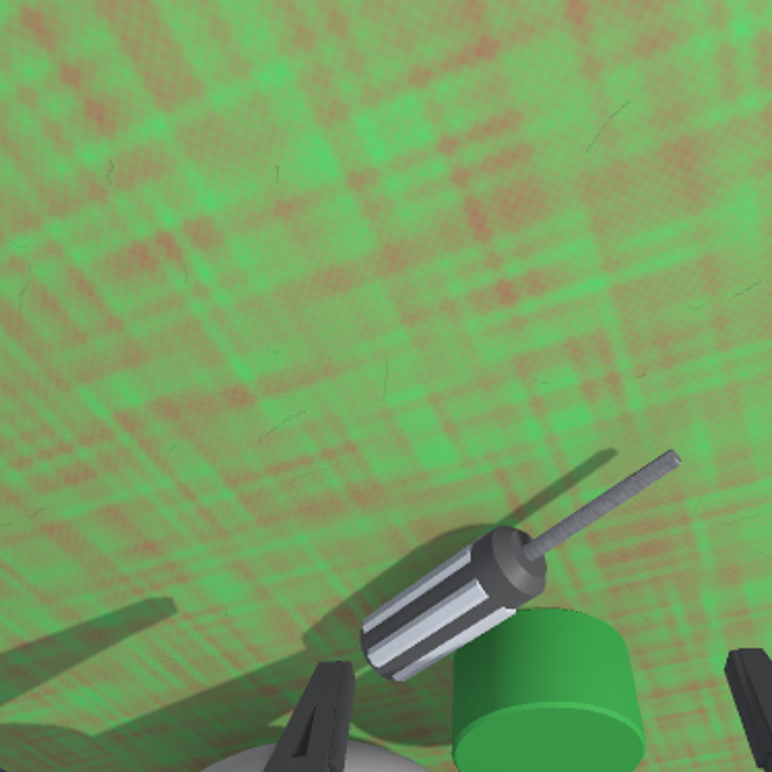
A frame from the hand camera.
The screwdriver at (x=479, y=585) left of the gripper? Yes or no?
Yes

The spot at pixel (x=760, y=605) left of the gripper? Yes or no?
No

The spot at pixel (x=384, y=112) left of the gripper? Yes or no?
Yes

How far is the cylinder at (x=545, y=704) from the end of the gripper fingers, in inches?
About 1.8 inches straight-line.

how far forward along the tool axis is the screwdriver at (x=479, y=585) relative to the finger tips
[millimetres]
27 millimetres.

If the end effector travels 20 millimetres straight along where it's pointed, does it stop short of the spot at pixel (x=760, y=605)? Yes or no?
Yes

